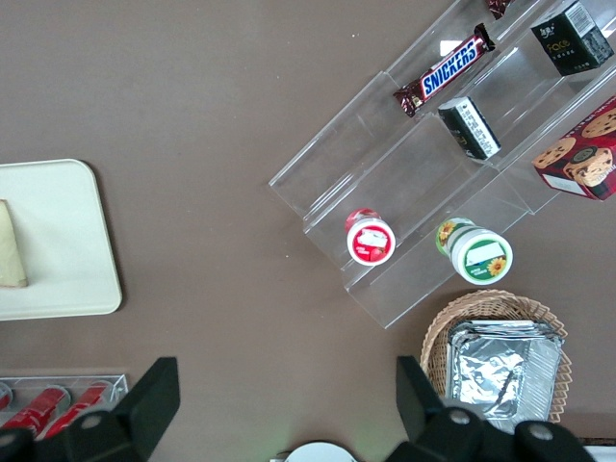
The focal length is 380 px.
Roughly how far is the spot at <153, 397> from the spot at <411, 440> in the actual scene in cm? ~8 cm.
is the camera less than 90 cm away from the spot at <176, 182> Yes.
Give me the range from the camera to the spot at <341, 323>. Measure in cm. ~65 cm.
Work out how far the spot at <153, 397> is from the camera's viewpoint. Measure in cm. ~12 cm.
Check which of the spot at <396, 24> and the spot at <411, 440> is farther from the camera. The spot at <396, 24>.
